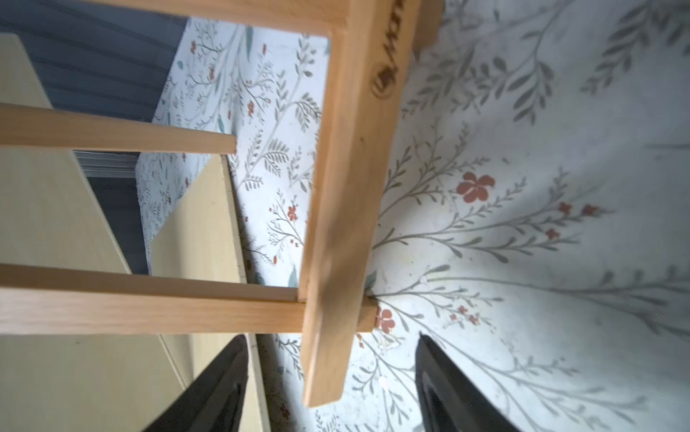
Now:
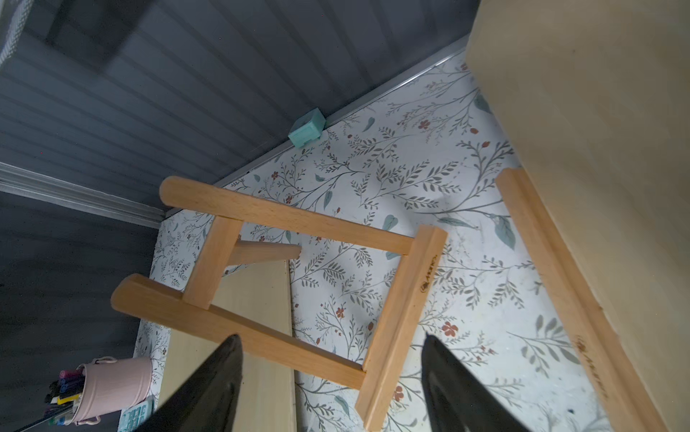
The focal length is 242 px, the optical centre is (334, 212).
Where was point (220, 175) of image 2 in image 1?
[157, 86]
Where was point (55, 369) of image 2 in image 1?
hidden
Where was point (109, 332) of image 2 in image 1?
hidden
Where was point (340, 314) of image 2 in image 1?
[292, 216]
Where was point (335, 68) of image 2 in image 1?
out of view
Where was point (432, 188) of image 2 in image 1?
out of view
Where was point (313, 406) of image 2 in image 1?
[284, 343]
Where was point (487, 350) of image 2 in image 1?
[577, 210]
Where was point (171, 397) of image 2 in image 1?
on the gripper
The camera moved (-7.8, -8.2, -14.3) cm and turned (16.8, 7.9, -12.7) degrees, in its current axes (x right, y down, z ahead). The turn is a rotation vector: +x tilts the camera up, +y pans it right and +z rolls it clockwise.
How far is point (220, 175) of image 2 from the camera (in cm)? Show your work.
Match in image 1: (157, 86)
Lens distortion: small, but non-square pixels can throw off triangulation
Estimated depth ≈ 63.5 cm
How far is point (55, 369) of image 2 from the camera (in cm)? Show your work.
Match in image 1: hidden, so can't triangulate
Estimated depth ≈ 54.3 cm
